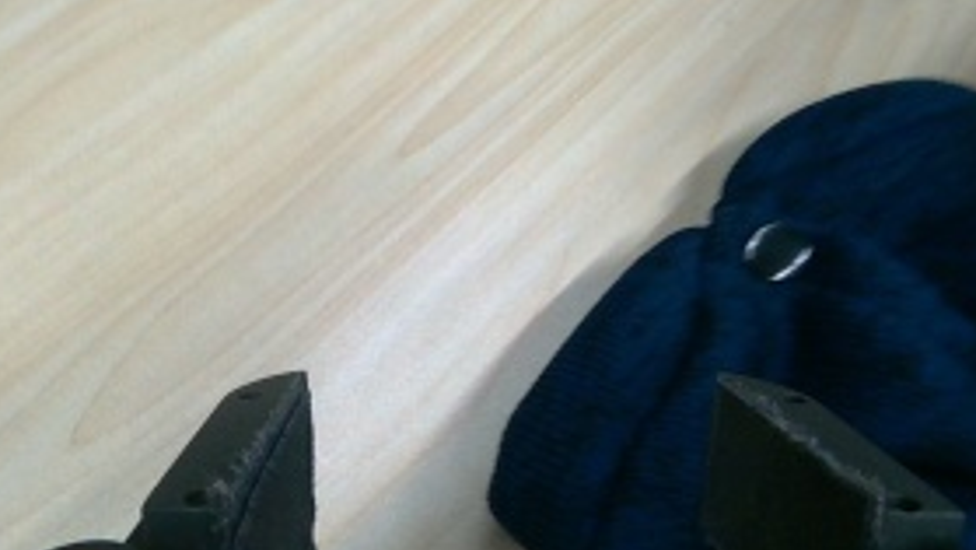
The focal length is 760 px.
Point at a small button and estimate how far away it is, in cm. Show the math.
Position in the image: (774, 253)
Edges: (758, 232), (798, 272)
Size in pixels = sqrt((798 - 758)^2 + (272 - 232)^2) = 57 px
Physical size: about 1.2 cm
Distance = focal length * physical size / size in pixels = 760 * 1.2 / 57 = 16.0 cm
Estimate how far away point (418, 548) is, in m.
0.151
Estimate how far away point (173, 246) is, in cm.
17.4
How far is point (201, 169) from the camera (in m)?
0.182
